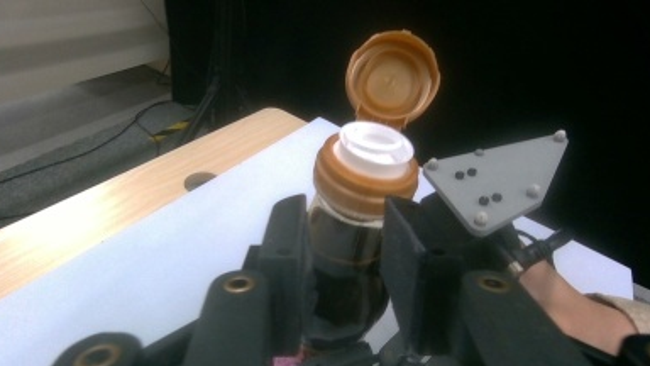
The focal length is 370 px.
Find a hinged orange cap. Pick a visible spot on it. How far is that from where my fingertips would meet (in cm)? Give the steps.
Where the fingertips would meet: at (341, 227), depth ~ 11.4 cm
Hinged orange cap: at (393, 70), depth ~ 15.4 cm
Forward = object depth - fingertip depth = 15.4 - 11.4 = 4.0 cm
Right of the fingertips ~ 2.6 cm
Down from the fingertips ~ -6.3 cm
Straight-line distance = sqrt(forward**2 + right**2 + down**2) = sqrt(4.0**2 + 2.6**2 + (-6.3)**2) = 7.9 cm
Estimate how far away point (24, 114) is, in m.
1.569
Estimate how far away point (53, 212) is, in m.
0.406
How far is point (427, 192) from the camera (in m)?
0.524
